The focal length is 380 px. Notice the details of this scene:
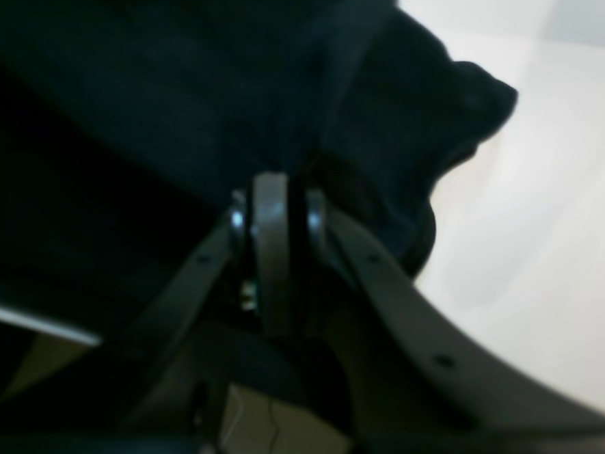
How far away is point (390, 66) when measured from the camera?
0.193 meters

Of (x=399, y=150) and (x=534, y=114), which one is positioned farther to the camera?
(x=534, y=114)

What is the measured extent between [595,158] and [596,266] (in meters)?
0.085

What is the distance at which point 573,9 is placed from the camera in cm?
26.8

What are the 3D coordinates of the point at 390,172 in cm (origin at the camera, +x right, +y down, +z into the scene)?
(4.6, -2.8, 19.7)

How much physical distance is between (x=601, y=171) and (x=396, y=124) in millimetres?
205

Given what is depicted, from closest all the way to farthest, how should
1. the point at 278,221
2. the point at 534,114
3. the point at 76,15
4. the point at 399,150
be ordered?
the point at 278,221, the point at 76,15, the point at 399,150, the point at 534,114

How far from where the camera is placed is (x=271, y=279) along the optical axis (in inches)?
4.05

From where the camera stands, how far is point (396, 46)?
19.3 cm

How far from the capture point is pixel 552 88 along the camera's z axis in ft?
0.878

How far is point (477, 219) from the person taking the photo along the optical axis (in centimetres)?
25.3

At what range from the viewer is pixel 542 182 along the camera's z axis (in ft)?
0.892

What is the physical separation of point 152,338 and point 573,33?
0.339 m

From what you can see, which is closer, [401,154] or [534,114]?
[401,154]

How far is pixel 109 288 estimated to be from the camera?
16.0cm

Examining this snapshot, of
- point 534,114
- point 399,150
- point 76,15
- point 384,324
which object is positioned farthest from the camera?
point 534,114

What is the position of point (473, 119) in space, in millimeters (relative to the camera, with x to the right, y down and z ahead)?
(95, -59, 211)

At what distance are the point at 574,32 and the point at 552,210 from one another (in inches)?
4.97

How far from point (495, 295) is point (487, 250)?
34mm

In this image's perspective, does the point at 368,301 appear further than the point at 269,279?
No

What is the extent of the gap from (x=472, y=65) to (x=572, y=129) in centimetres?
12.4

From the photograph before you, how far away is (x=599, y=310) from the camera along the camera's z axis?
308mm

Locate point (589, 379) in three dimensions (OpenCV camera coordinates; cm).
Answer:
(23.8, 12.6, 31.4)
